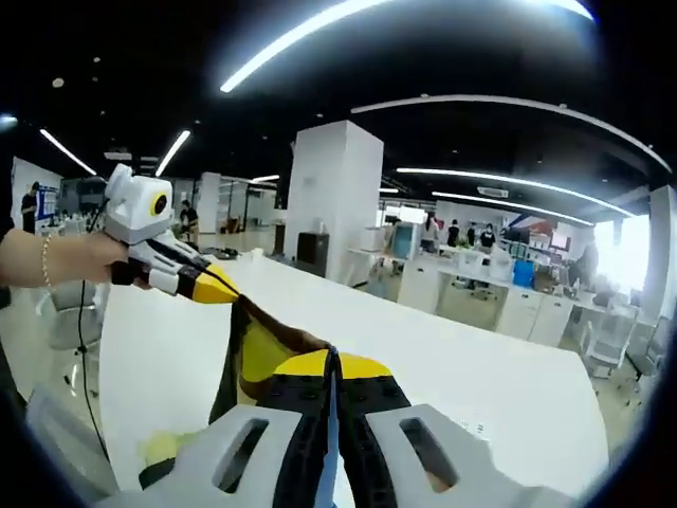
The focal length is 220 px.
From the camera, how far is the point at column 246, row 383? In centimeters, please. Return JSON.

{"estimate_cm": 15.2}

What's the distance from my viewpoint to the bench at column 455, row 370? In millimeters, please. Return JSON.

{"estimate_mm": 518}

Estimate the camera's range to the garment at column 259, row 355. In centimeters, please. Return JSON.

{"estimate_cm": 15.7}

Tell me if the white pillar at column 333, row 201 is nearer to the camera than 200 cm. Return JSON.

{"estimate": false}

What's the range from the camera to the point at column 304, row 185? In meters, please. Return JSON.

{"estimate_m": 3.223}

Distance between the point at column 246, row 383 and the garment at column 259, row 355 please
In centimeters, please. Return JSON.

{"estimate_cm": 3.0}

